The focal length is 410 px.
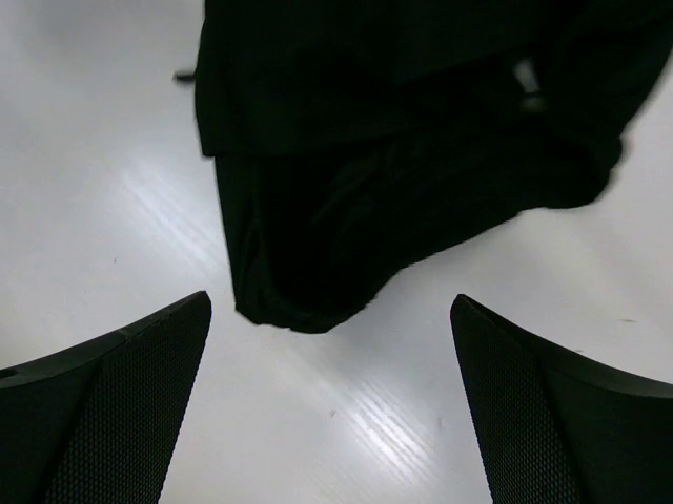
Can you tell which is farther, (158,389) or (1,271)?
(1,271)

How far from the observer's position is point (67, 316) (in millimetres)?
278

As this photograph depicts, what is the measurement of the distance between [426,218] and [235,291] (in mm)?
128

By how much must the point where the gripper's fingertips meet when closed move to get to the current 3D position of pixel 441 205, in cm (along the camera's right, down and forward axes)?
(5.9, -4.3, 8.1)

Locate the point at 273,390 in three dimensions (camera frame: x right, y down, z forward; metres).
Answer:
(-0.049, 0.096, 0.280)

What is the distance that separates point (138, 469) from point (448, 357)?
0.204 metres

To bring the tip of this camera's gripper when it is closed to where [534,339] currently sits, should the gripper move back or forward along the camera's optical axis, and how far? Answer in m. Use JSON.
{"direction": "back", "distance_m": 0.049}

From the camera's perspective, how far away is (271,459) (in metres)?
0.293

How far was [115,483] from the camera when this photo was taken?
3.50 inches

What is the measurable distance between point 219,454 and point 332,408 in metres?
0.092

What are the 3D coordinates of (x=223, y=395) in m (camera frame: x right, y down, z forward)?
(-0.085, 0.101, 0.284)

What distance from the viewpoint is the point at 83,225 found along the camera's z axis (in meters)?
0.263

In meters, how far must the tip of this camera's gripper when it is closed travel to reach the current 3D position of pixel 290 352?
0.137

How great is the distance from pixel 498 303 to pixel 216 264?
0.589 ft

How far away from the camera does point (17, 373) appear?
7.7 cm

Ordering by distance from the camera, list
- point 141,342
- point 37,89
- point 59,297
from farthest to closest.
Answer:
point 59,297
point 37,89
point 141,342

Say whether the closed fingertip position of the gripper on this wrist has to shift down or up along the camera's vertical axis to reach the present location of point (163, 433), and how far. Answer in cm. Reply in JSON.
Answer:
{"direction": "down", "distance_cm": 3.1}

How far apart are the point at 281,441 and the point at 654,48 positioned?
0.327 metres

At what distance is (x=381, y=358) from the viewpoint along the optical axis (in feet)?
0.883

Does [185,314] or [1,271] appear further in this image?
[1,271]

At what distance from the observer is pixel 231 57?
0.210m

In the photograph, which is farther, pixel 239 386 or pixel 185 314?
pixel 239 386

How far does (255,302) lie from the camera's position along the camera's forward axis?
0.251m

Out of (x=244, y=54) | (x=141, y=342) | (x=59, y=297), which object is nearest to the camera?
(x=141, y=342)

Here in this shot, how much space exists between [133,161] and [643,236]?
0.309 m

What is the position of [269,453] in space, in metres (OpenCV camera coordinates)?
(-0.054, 0.145, 0.292)

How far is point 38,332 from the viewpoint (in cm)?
28.3
